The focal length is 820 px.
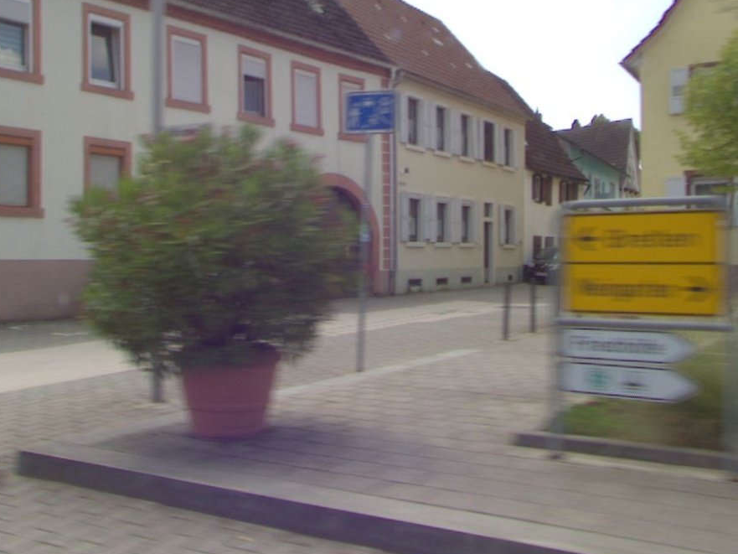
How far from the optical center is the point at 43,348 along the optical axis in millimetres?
12506

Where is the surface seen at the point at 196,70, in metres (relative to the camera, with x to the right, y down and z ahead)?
(-4.21, -4.83, 19.68)

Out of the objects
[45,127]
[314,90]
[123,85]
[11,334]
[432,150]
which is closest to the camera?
[11,334]

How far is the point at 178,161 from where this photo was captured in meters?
5.40

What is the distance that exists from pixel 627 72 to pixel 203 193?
71.9 ft

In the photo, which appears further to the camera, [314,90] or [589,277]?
[314,90]

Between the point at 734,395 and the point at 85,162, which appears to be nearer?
the point at 734,395

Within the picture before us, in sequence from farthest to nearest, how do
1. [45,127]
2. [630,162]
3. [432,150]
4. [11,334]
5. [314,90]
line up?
[630,162] → [432,150] → [314,90] → [45,127] → [11,334]

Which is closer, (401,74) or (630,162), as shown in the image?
(401,74)

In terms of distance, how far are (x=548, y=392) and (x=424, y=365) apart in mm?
2305

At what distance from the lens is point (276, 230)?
17.3 feet

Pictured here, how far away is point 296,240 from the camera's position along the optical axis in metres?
5.31

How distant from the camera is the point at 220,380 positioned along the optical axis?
17.9 ft

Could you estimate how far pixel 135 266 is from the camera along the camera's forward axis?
5.04 metres

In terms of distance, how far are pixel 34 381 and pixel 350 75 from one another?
16919mm

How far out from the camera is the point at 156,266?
16.6 feet

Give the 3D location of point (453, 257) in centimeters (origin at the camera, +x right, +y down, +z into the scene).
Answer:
(300, -68, 2975)

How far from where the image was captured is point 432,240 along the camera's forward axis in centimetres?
2819

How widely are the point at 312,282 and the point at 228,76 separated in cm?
1607

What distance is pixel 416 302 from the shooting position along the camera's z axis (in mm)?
23530

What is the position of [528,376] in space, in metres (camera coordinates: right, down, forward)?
(1.75, 1.05, 9.26)

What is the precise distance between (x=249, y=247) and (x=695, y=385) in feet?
8.99

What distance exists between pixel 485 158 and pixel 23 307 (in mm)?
20067
